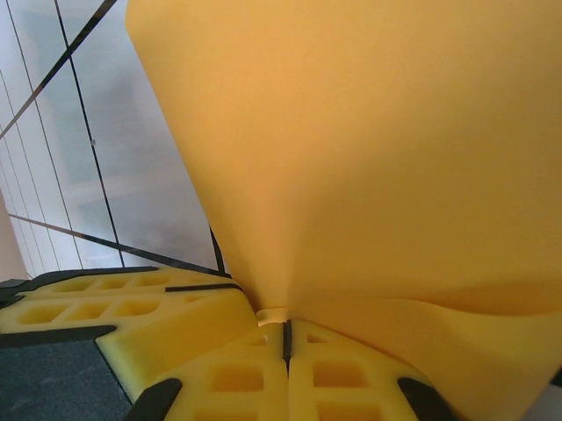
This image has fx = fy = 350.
- what depth is the paper at <369, 149> at
Answer in a sentence.
- The paper at <369, 149> appears at a camera distance of 6.5 cm.
- what depth is the spot at pixel <370, 191> at
Answer in a sentence.
- The spot at pixel <370, 191> appears at a camera distance of 6.7 cm.
- what depth is the spot at pixel <293, 59> at
Answer in a sentence.
- The spot at pixel <293, 59> appears at a camera distance of 7.3 cm.
- what depth is the spot at pixel <55, 168> at
Answer in a sentence.
- The spot at pixel <55, 168> appears at a camera distance of 24.6 cm.
- what depth is the spot at pixel <432, 366> at
Answer in a sentence.
- The spot at pixel <432, 366> appears at a camera distance of 6.4 cm.
- what depth is the spot at pixel <17, 375> at
Answer in a sentence.
- The spot at pixel <17, 375> appears at a camera distance of 7.1 cm.
